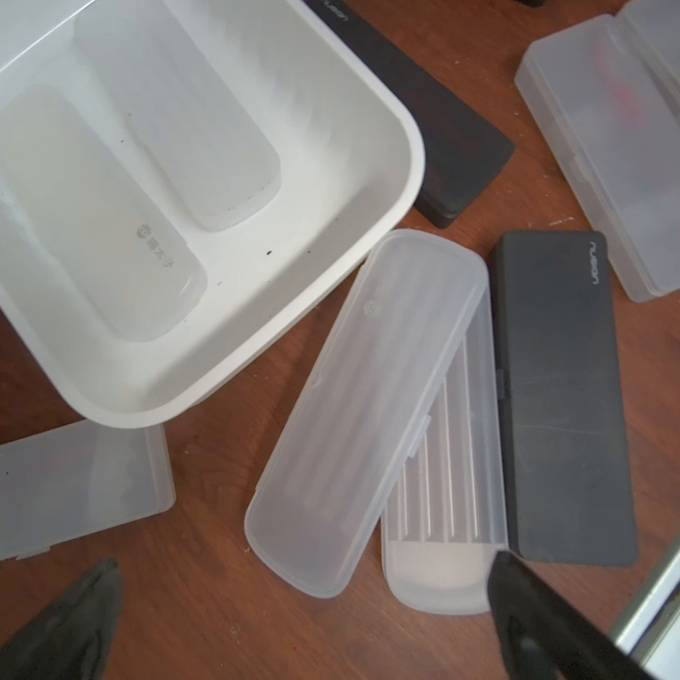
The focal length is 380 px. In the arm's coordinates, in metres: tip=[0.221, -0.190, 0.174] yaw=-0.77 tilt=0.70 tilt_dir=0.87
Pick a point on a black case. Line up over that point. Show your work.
Black case: at (560, 407)
Going straight down, the gripper lands at: (324, 492)
Gap right in the image ≈ 0.149 m
Gap up in the image ≈ 0.048 m
Image right, in the arm's axes = (cos(yaw), sin(yaw)) = (cos(-0.77), sin(-0.77)) = (0.718, -0.696)
Image up, in the arm's axes = (-sin(yaw), cos(yaw)) = (0.696, 0.718)
Move = gap right · image right + gap up · image up = 0.149 · (0.718, -0.696) + 0.048 · (0.696, 0.718) = (0.140, -0.069) m
Target = tip + move = (0.221, -0.190) + (0.140, -0.069) = (0.361, -0.259) m
Distance to move = √(0.140² + (-0.069)²) = 0.156 m
Lined up before moving (within 0.02 m)? 0.156 ≥ 0.02, so no
